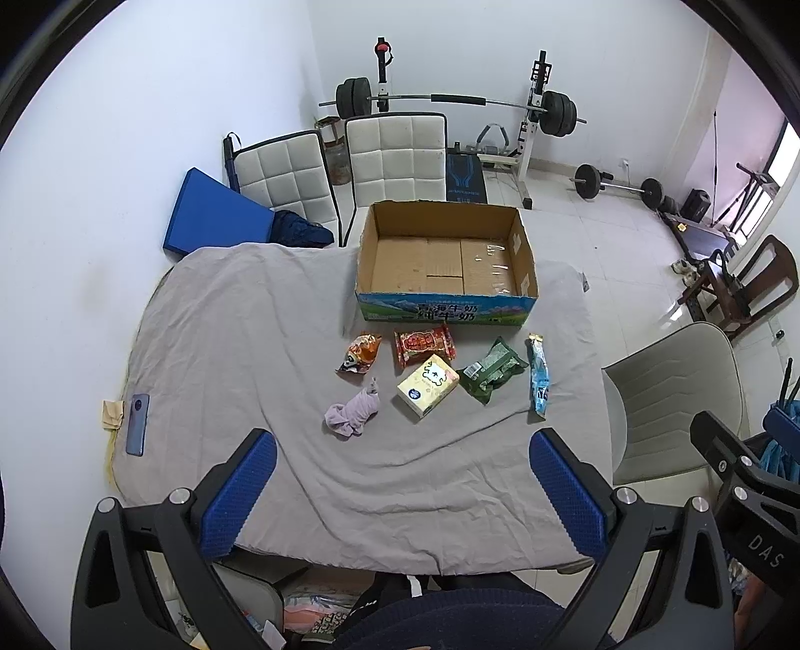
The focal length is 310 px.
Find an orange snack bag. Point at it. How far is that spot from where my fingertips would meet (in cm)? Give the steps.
Where the fingertips would meet: at (401, 419), depth ≈ 13.1 cm
Orange snack bag: at (360, 352), depth ≈ 55.0 cm
Forward = object depth − fingertip depth = 55.0 − 13.1 = 41.9 cm
Right of the fingertips ≈ -7.3 cm
Down from the fingertips ≈ -1.1 cm
Distance = √(forward² + right² + down²) = √(41.9² + (-7.3)² + (-1.1)²) = 42.5 cm
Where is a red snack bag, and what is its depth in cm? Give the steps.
Pixel: (425, 343)
Edges: (396, 350), (453, 341)
Size in the image = √((453 − 396)² + (350 − 341)²) = 58 px
Real size ≈ 10.8 cm
Distance = focal length × real size / size in the image = 310 × 10.8 / 58 = 57.7 cm
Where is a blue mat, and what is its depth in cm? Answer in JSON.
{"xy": [215, 220], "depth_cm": 82.5}
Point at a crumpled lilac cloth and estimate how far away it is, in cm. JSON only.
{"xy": [352, 413], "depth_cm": 49.8}
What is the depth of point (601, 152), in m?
1.730
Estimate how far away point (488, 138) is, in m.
1.799
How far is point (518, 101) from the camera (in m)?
1.516
